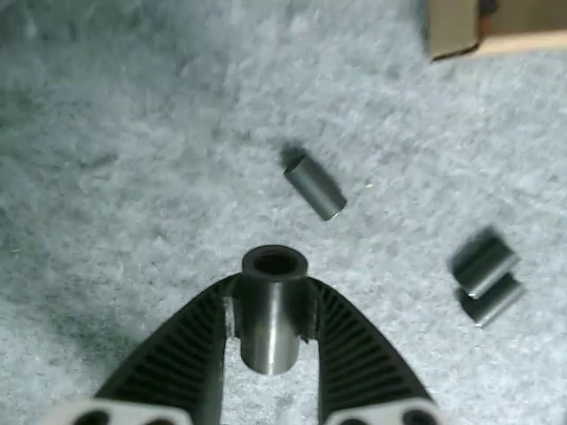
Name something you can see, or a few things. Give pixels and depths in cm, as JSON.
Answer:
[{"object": "loose sleeve", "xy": [314, 188], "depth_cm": 20.6}, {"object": "smooth dark metal sleeve", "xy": [270, 320], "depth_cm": 11.1}]

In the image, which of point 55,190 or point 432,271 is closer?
point 55,190

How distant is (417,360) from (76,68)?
256mm

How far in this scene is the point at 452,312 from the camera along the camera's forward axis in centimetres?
24.5

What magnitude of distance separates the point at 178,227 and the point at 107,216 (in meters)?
0.04

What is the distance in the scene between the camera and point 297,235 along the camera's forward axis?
22.8cm

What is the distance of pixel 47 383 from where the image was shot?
0.25 meters

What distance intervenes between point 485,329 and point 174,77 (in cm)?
23.2

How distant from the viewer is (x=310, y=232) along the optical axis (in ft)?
0.75

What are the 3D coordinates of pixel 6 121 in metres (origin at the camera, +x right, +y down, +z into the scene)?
(-0.148, -0.047, 0.205)

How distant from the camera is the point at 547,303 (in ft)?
0.80

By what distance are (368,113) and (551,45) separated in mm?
83

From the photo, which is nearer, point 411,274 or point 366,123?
point 366,123

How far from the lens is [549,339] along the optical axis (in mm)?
252

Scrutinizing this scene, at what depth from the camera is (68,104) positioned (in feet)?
0.67

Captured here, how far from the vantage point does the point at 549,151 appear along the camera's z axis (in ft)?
0.72

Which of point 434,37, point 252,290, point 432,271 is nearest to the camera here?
point 252,290

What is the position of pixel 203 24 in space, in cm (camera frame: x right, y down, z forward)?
(-4.4, -9.2, 19.6)
